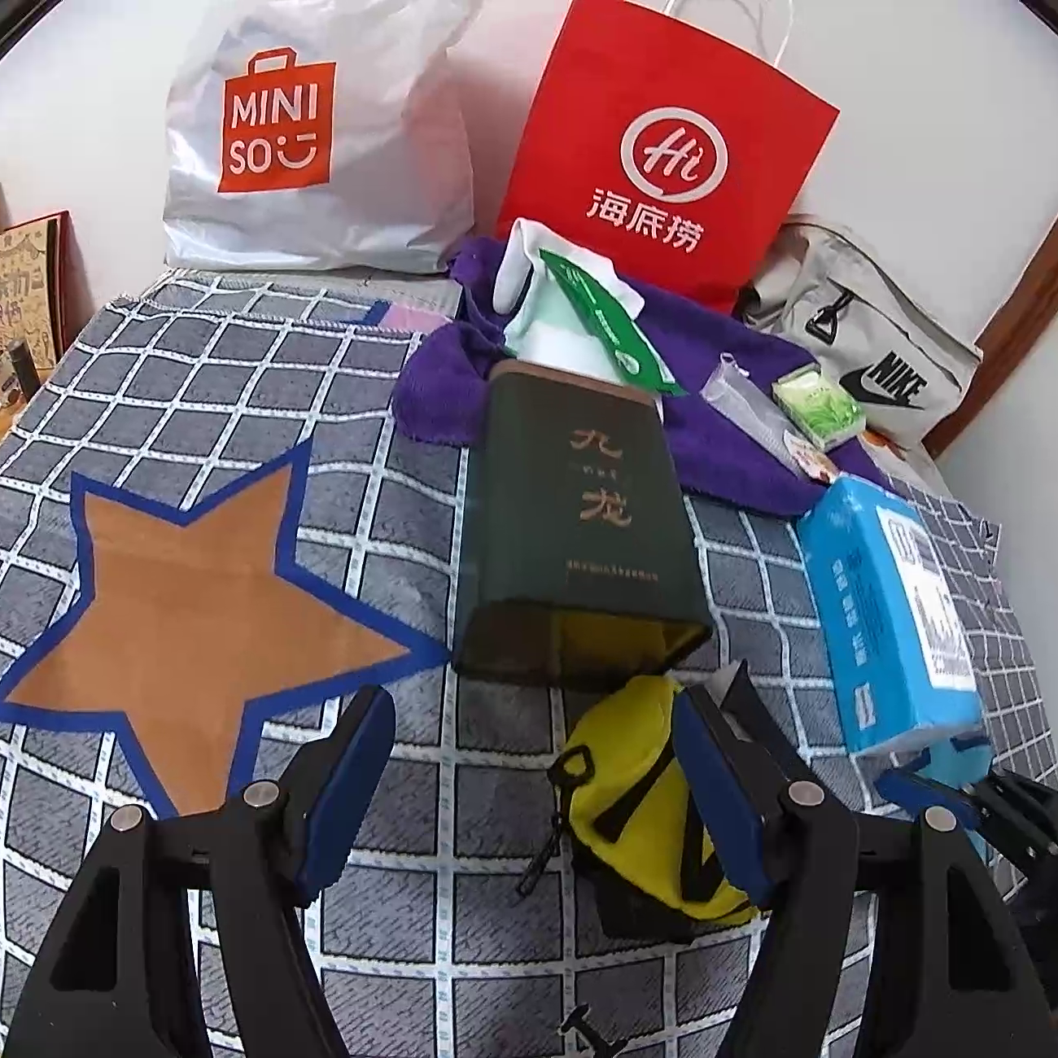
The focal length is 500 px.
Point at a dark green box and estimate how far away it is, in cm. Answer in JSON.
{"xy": [579, 589], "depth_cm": 14.5}
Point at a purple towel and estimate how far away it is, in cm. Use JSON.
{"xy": [439, 398], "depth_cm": 22.1}
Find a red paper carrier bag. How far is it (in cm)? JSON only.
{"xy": [665, 152], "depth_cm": 27.5}
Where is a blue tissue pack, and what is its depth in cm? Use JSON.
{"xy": [896, 640], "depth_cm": 19.9}
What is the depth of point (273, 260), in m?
0.282
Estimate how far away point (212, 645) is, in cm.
15.7
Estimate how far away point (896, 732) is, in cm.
18.6
